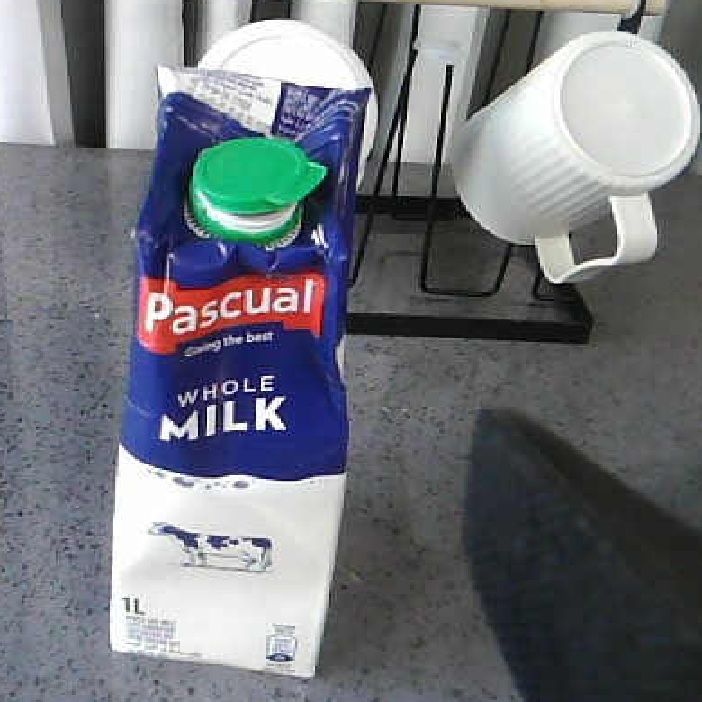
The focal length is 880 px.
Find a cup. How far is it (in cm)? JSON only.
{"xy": [598, 128], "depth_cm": 38.6}
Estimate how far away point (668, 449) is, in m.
0.42
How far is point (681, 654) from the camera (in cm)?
6.9
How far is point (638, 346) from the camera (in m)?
0.49
